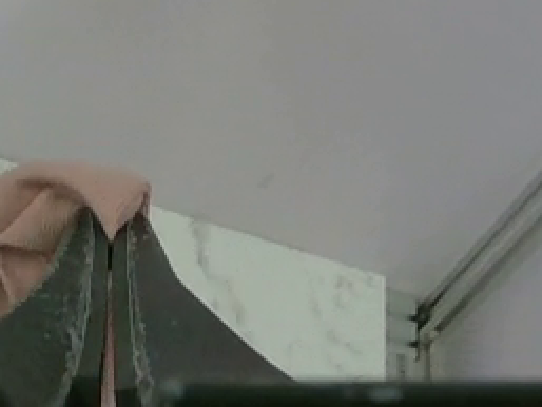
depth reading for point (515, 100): 68.7 cm
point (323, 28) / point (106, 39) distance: 18.0 cm
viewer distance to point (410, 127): 72.0 cm
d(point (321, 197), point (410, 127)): 12.0 cm
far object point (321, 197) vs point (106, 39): point (321, 197)
